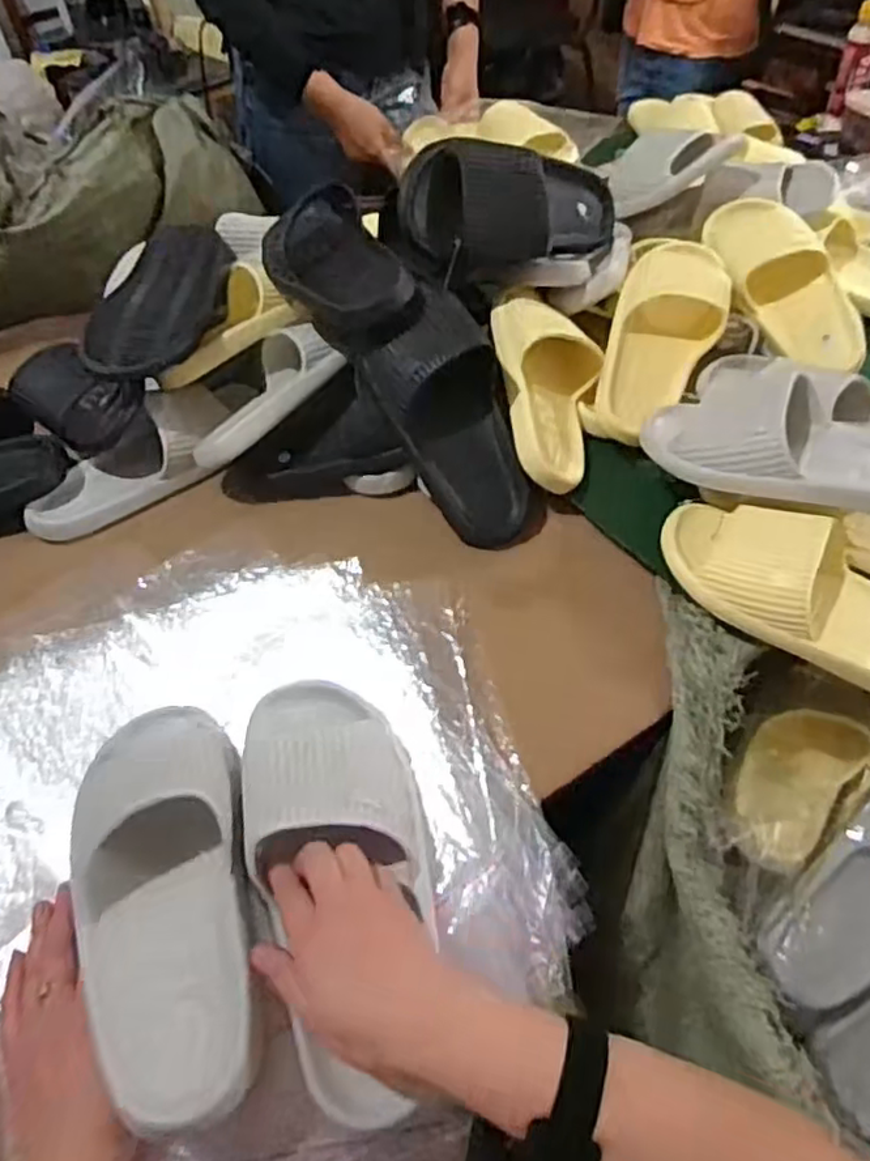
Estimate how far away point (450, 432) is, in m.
0.716
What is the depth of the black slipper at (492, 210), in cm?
82.1
